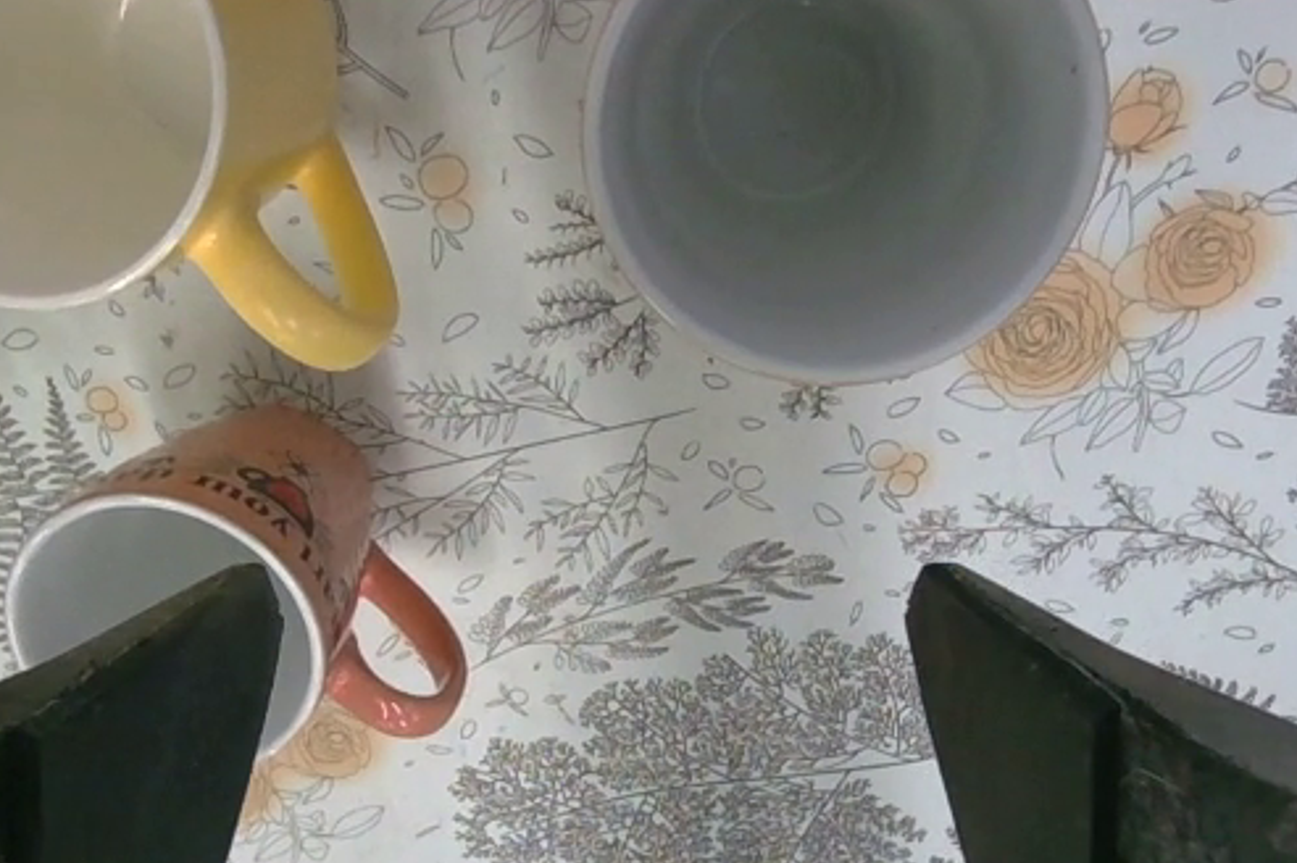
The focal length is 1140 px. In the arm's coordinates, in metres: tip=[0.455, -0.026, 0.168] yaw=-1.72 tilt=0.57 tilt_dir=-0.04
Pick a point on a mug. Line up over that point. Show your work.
Mug: at (48, 32)
Spot straight below the gripper: (642, 334)
Error right in the picture: about -0.138 m
Error up in the picture: about 0.075 m
Picture right, in the arm's axes = (cos(yaw), sin(yaw)) = (cos(-1.72), sin(-1.72)) = (-0.149, -0.989)
Picture up, in the arm's axes = (-sin(yaw), cos(yaw)) = (0.989, -0.149)
Move = error right * picture right + error up * picture up = -0.138 * (-0.149, -0.989) + 0.075 * (0.989, -0.149) = (0.095, 0.125) m
Goal = tip + move = (0.455, -0.026) + (0.095, 0.125) = (0.550, 0.099) m
Length of the move = sqrt(0.095^2 + 0.125^2) = 0.157 m
Already lined up (within 0.02 m)? 0.157 >= 0.02, so no
